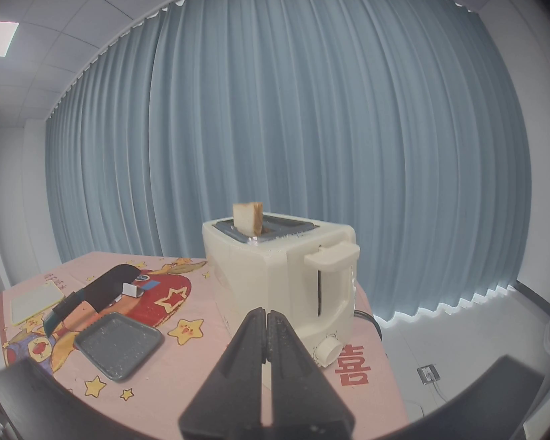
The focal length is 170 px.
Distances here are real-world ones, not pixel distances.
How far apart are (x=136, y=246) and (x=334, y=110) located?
5.784ft

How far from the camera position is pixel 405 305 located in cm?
98.6

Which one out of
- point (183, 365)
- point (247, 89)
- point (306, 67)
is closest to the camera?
point (183, 365)

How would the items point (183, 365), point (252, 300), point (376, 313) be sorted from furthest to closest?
point (376, 313) → point (183, 365) → point (252, 300)

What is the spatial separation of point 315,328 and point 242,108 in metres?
1.097

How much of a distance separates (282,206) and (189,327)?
801mm

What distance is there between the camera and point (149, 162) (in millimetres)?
1028

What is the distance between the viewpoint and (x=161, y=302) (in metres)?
0.299

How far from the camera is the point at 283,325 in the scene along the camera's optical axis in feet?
0.245

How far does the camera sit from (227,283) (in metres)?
0.167

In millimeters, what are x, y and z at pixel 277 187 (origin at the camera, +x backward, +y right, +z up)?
(-952, 15, 182)

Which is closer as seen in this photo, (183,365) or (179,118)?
(183,365)

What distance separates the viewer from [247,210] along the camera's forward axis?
21.6 centimetres

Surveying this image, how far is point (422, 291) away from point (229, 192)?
1448mm

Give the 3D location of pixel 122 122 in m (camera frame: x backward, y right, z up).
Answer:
(-1.014, -1.258, 0.820)

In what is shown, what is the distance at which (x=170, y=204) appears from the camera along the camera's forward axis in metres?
1.087

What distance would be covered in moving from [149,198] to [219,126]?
0.720 meters

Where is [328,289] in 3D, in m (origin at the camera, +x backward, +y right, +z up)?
(-0.150, 0.050, -0.064)

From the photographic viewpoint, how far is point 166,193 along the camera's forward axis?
1064 mm

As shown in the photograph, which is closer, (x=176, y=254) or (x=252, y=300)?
(x=252, y=300)

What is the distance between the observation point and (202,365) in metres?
0.171

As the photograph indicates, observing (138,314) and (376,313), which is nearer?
(138,314)

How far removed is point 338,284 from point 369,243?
92.4 cm
